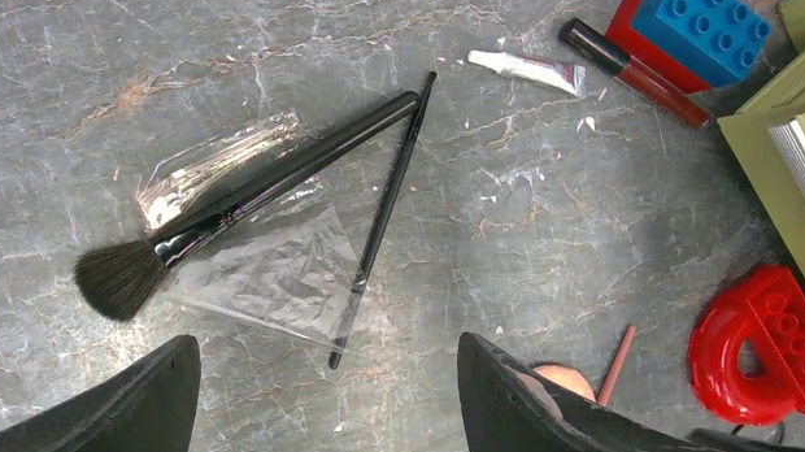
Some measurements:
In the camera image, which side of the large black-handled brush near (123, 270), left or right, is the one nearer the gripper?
Right
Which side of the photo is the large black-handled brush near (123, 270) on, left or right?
Left
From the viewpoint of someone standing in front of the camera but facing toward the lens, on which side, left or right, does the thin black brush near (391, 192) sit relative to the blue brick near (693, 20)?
Right
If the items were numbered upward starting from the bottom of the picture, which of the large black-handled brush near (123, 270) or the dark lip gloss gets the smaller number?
The large black-handled brush
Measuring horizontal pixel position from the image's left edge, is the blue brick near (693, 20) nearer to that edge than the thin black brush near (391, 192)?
No
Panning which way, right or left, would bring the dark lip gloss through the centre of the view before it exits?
Right
